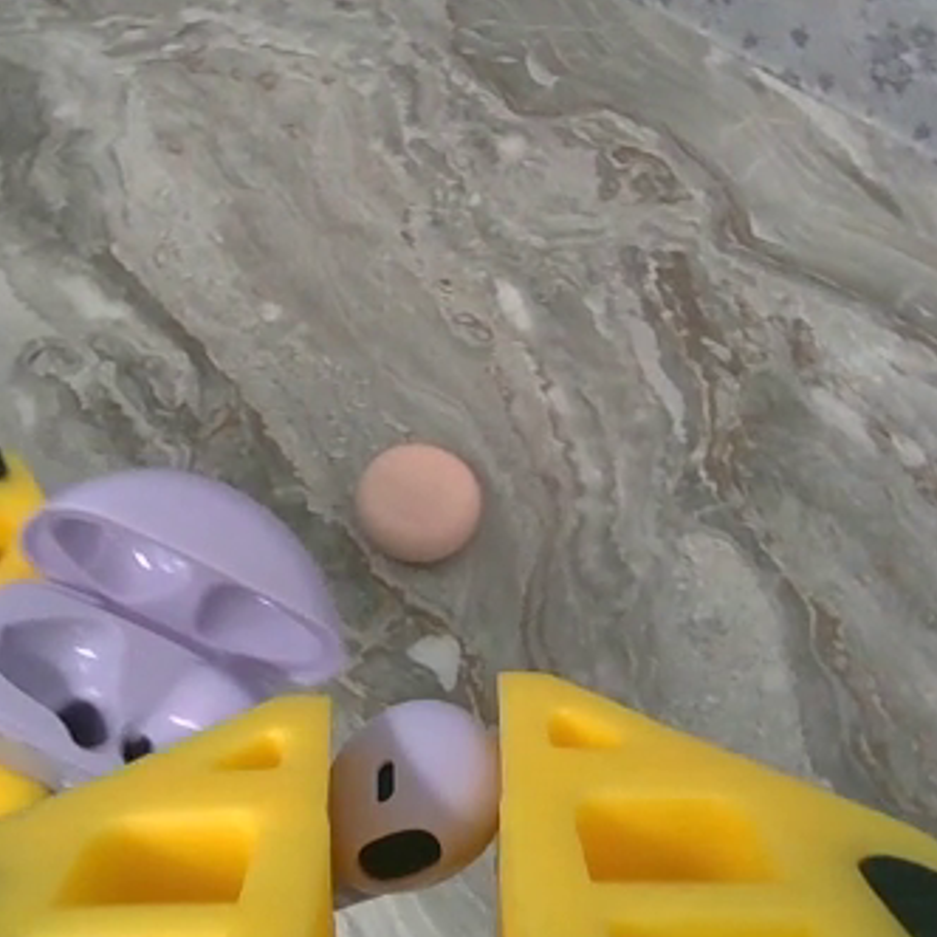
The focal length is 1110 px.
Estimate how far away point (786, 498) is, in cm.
46.8
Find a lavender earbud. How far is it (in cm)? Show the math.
Location: (416, 791)
Endpoints: (408, 704), (420, 887)
Apparent size = sqrt((420 - 408)^2 + (887 - 704)^2) = 183 px
Real size ≈ 1.3 cm
Depth = focal length * real size / apparent size = 1110 * 1.3 / 183 = 7.9 cm
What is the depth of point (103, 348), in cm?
49.1
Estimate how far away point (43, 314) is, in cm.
50.0
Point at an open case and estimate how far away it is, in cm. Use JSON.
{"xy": [128, 636], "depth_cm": 14.8}
